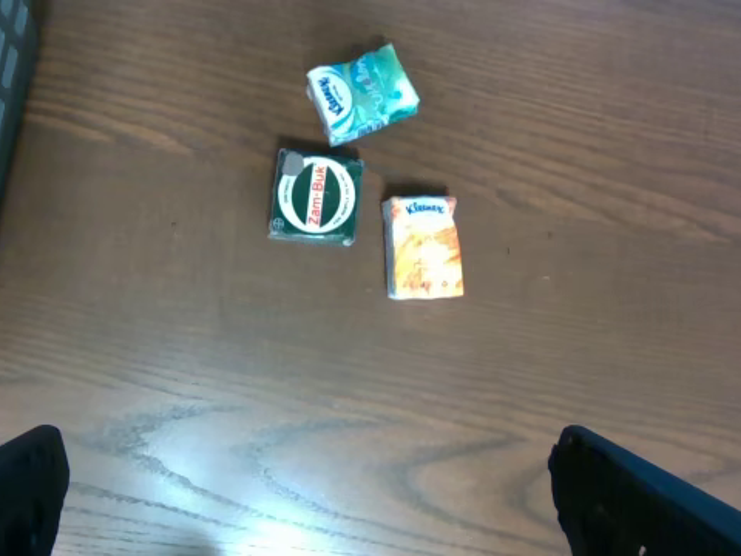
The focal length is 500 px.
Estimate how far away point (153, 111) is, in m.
0.38
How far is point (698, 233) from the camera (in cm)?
41.2
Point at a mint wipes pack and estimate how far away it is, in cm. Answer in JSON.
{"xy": [360, 91], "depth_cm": 35.7}
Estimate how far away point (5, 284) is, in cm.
36.0
